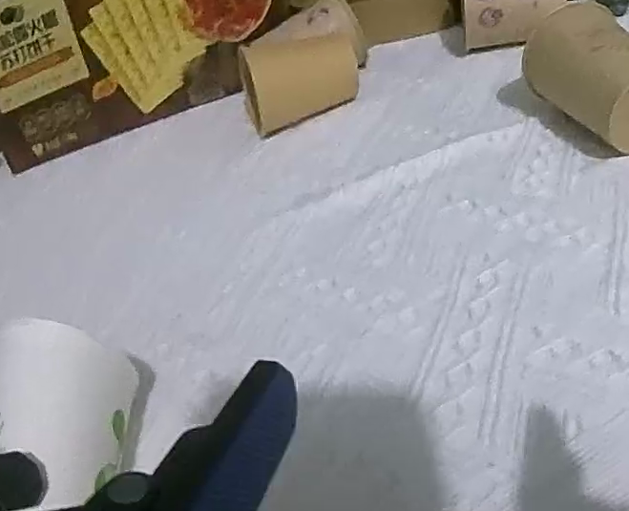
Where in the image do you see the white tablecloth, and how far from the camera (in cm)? <482, 255>, 27.1 centimetres
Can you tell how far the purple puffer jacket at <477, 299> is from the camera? I don't see the purple puffer jacket anywhere in the frame.
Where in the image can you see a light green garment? I don't see a light green garment.
